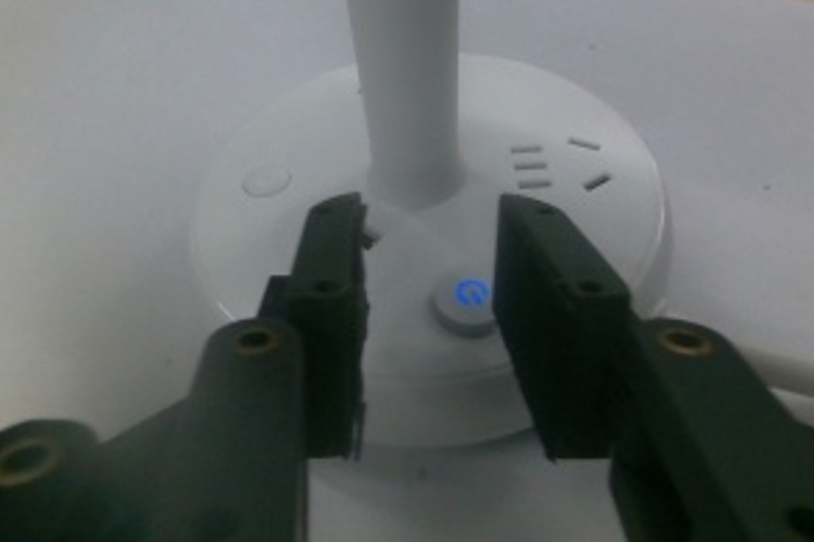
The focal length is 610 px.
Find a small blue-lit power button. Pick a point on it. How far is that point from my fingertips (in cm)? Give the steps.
Where the fingertips would meet: pixel (424, 243), depth ≈ 11.2 cm
Small blue-lit power button: pixel (462, 296), depth ≈ 11.8 cm
Ahead = object depth - fingertip depth = 11.8 - 11.2 = 0.6 cm
Right of the fingertips ≈ 0.8 cm
Down from the fingertips ≈ 1.1 cm
Straight-line distance = sqrt(ahead^2 + right^2 + down^2) = sqrt(0.6^2 + 0.8^2 + 1.1^2) = 1.5 cm
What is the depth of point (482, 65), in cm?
17.8
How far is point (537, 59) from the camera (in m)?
0.230
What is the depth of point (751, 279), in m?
0.151
